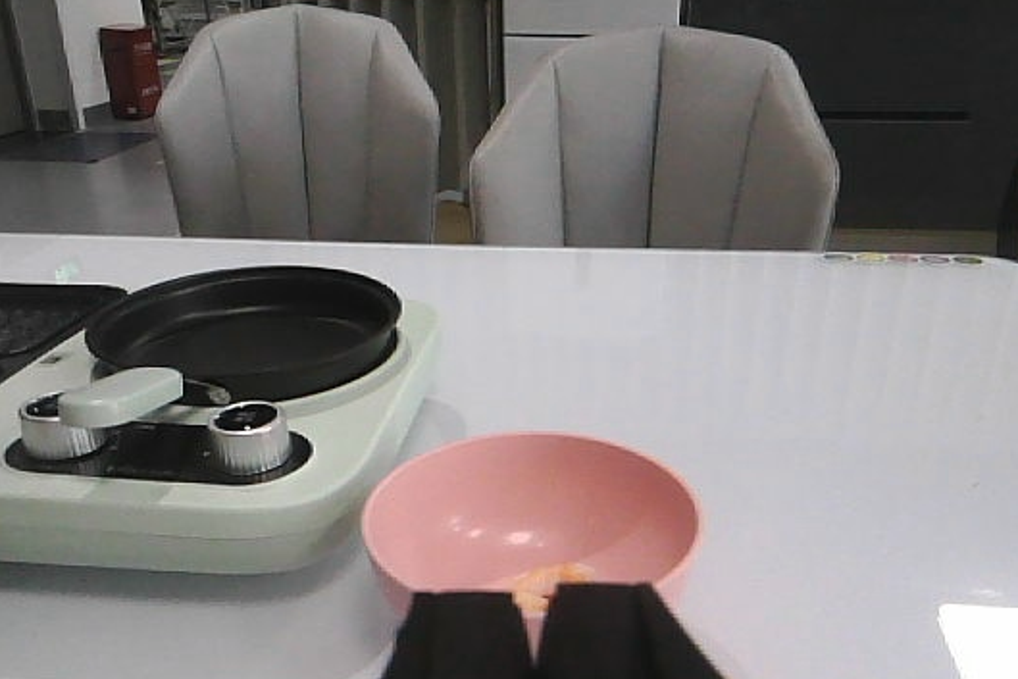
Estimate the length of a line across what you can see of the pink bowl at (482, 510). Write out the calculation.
True size ≈ 13.0 cm
Opposite edges: (362, 525), (699, 513)
Size in pixels = √((699 - 362)² + (525 - 513)²) = 337 px
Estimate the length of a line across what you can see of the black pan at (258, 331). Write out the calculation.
True size ≈ 15.7 cm
Opposite edges: (87, 343), (395, 326)
Size in pixels = √((395 - 87)² + (343 - 326)²) = 308 px
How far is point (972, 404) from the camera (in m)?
0.591
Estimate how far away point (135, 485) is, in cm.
39.0
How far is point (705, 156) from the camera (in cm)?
128.3
